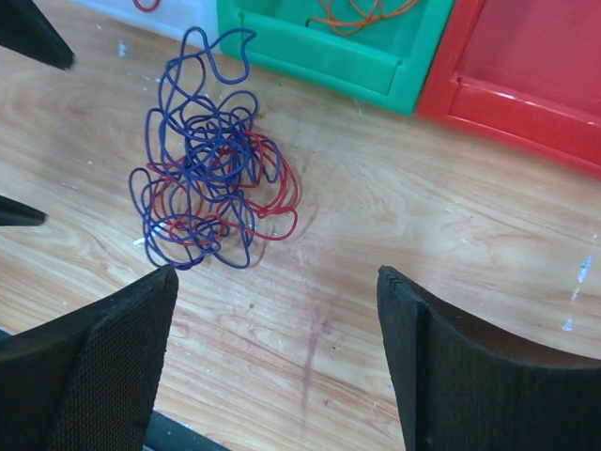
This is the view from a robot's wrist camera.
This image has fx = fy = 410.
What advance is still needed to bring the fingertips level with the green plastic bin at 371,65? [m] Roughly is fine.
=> Something like 0.12 meters.
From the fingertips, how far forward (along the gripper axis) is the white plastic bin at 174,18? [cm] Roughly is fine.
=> Approximately 17 centimeters.
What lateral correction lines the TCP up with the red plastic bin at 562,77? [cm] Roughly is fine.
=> It's 16 centimeters to the right.
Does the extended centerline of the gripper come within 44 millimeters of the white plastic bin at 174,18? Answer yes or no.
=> No
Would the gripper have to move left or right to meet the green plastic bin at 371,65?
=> For the green plastic bin at 371,65, it's right.
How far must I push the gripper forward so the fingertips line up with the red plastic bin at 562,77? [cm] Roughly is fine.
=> Close to 13 centimeters.
